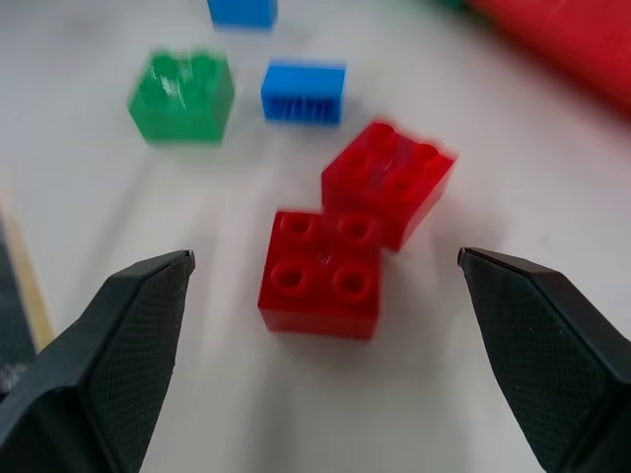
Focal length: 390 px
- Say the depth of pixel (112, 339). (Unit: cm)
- Depth: 6 cm.
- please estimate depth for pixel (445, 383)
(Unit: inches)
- Close to 4 in.
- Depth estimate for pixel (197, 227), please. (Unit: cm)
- That's 14 cm.
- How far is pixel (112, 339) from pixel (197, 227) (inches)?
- I get 3 in.
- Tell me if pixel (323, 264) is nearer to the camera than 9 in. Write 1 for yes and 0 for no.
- 1
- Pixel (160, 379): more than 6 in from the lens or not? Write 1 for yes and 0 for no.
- 0
